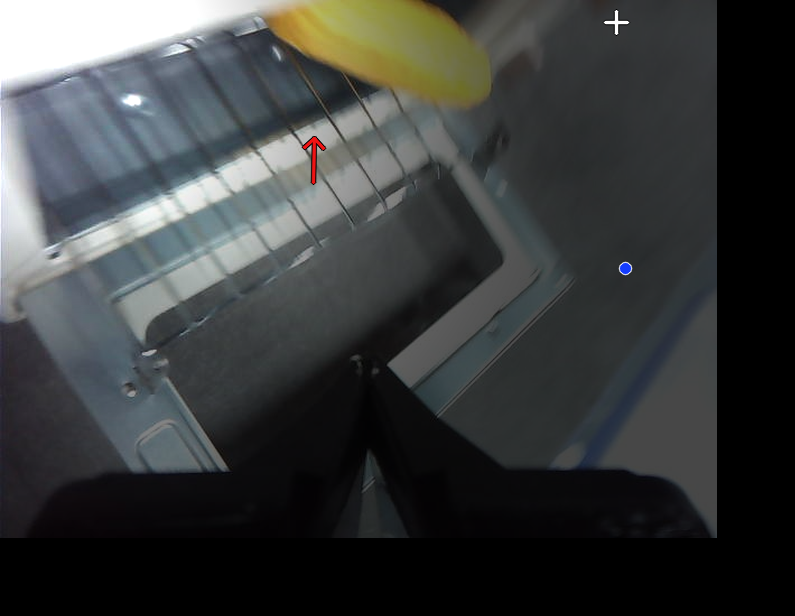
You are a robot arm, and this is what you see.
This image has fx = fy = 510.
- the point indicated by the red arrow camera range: 0.342 m
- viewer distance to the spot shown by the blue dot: 0.464 m
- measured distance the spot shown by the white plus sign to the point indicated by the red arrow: 0.428 m
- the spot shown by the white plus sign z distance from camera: 0.567 m
